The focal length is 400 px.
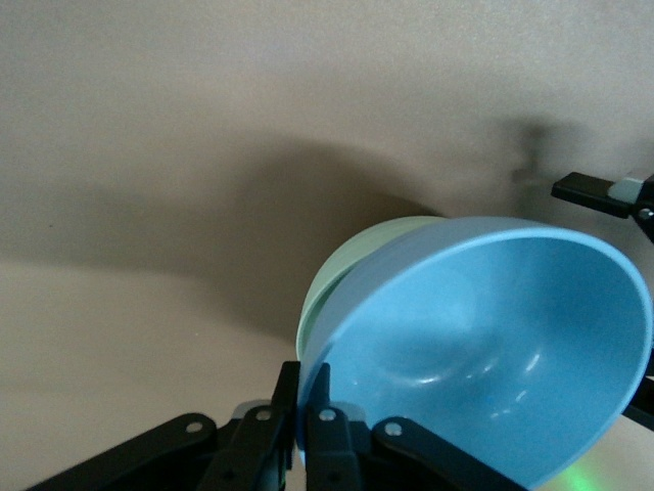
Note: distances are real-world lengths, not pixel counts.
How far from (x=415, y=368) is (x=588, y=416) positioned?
74mm

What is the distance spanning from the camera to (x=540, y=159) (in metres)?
0.222

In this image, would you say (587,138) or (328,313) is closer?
(328,313)

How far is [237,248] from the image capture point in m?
0.231

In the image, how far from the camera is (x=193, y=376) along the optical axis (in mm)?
285

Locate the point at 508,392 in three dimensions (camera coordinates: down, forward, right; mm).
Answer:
(68, 187, 85)

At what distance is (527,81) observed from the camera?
0.197 metres

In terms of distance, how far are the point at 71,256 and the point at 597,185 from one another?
29.4 centimetres

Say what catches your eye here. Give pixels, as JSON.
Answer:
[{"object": "green bowl", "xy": [353, 256]}]

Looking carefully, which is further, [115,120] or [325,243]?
[325,243]

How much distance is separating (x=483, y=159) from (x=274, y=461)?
18.5 cm

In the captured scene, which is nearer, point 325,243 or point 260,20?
point 260,20

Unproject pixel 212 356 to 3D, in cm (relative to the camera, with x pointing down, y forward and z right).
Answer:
(7.4, 27.6, -8.2)

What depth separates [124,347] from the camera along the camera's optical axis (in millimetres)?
263

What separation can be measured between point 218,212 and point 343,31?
0.111 m

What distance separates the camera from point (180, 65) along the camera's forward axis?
0.177m

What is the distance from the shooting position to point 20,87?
0.572 feet

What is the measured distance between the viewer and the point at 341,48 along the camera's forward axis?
180 millimetres
